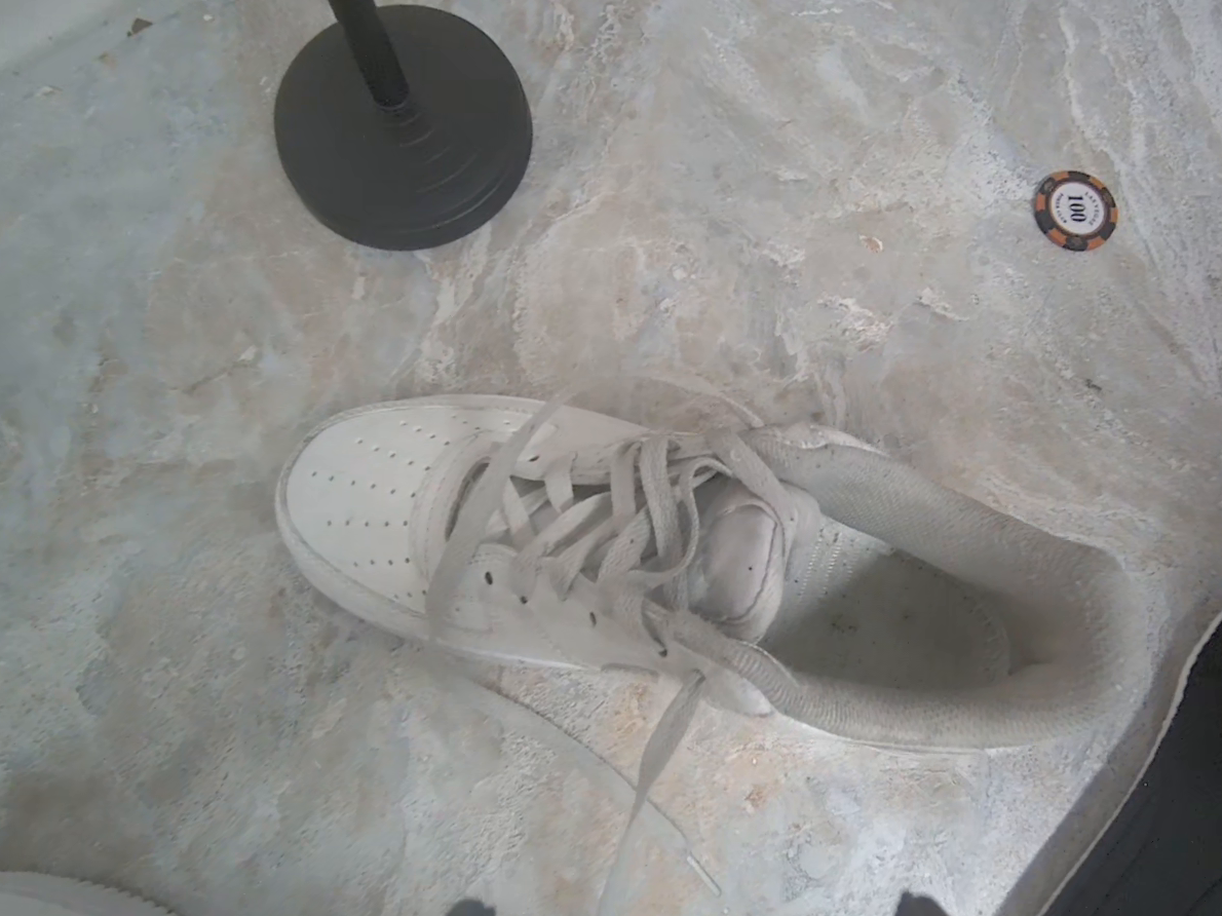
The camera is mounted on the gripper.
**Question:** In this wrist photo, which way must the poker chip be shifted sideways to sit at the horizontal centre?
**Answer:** left

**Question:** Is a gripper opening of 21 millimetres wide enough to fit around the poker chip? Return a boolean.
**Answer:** false

